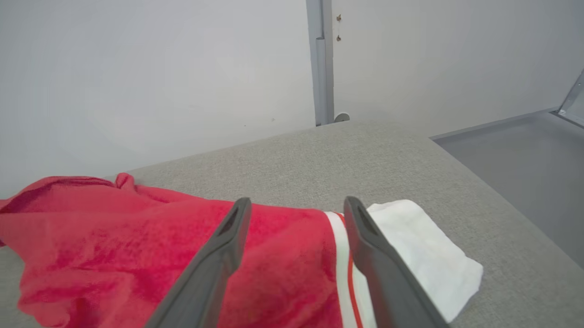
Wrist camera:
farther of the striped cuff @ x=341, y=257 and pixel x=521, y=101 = pixel x=521, y=101
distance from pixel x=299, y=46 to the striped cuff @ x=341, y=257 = 15 inches
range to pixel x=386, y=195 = 9 inches
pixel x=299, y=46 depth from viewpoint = 16 inches
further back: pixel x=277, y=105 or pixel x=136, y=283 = pixel x=277, y=105
